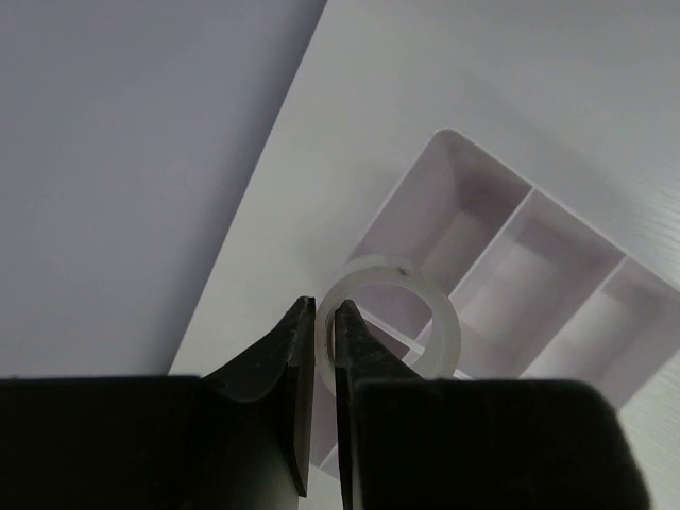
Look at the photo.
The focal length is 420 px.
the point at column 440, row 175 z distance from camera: 0.23 meters
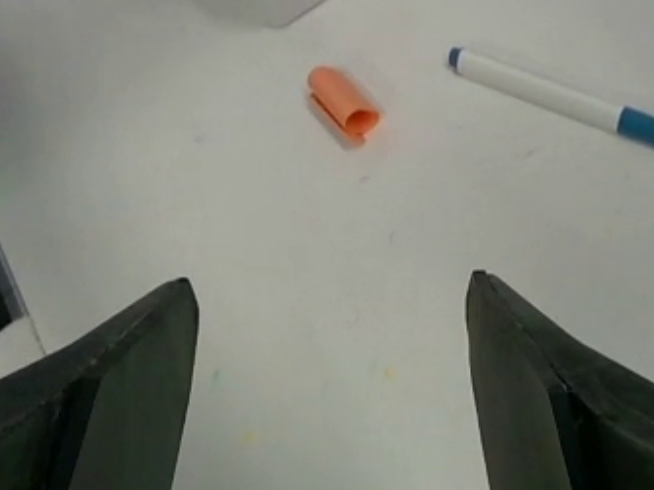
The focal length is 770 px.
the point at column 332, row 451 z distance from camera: 0.34 meters
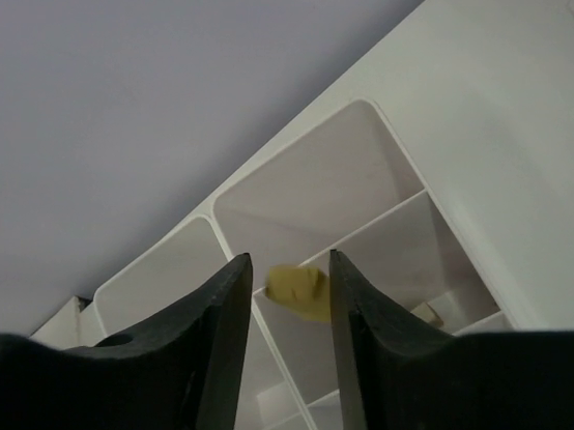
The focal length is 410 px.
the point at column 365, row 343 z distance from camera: 0.07 meters
